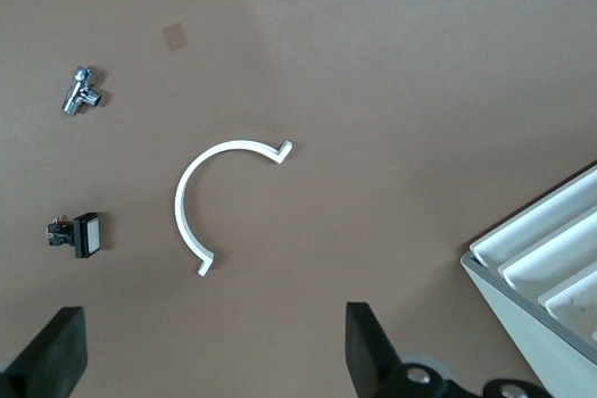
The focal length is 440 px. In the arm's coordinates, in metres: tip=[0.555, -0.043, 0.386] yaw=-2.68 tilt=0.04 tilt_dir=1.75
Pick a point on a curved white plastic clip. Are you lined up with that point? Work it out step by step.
Curved white plastic clip: at (260, 148)
Spot straight below the gripper: (240, 158)
Gap right in the picture ≈ 0.025 m
Gap up in the picture ≈ 0.014 m
Picture right, in the arm's axes = (cos(yaw), sin(yaw)) = (cos(-2.68), sin(-2.68)) = (-0.895, -0.445)
Picture up, in the arm's axes = (-sin(yaw), cos(yaw)) = (0.445, -0.895)
Move = gap right · picture right + gap up · picture up = 0.025 · (-0.895, -0.445) + 0.014 · (0.445, -0.895) = (-0.016, -0.024) m
Goal = tip + move = (0.555, -0.043) + (-0.016, -0.024) = (0.539, -0.067) m
Length of the move = √((-0.016)² + (-0.024)²) = 0.029 m
Lined up (within 0.02 m)? 0.029 ≥ 0.02, so no
